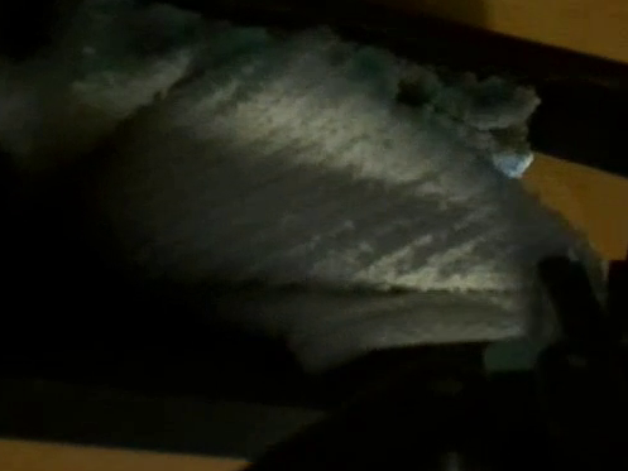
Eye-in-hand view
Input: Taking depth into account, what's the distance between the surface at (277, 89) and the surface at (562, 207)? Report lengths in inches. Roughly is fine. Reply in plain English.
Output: Roughly 6 inches.
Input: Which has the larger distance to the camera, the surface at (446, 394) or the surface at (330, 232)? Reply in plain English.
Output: The more distant is the surface at (330, 232).
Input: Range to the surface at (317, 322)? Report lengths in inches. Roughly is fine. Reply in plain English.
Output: Estimated at 8 inches.
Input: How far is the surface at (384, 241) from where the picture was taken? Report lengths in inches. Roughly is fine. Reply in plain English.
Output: It's 8 inches away.
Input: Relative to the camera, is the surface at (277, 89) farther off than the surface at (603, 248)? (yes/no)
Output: no
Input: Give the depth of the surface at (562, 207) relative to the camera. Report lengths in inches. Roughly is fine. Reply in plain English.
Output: It's 12 inches away.
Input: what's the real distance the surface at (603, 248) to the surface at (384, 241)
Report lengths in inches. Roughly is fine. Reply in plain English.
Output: The distance is about 6 inches.
